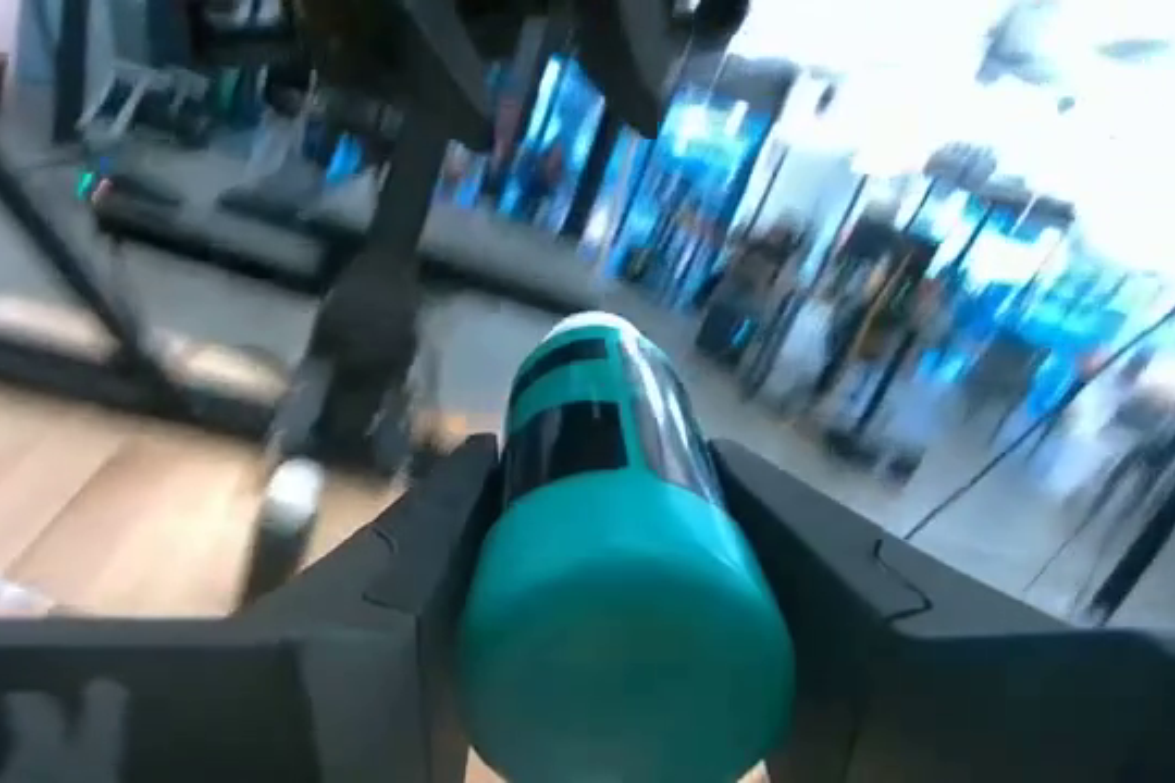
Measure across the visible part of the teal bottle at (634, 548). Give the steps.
Real span ≈ 2.8 cm
Edge pixels: (481, 548), (749, 548)
Apparent span = 749 - 481 = 268 px
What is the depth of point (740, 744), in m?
0.07
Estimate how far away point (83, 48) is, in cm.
347.0
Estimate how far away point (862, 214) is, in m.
4.37
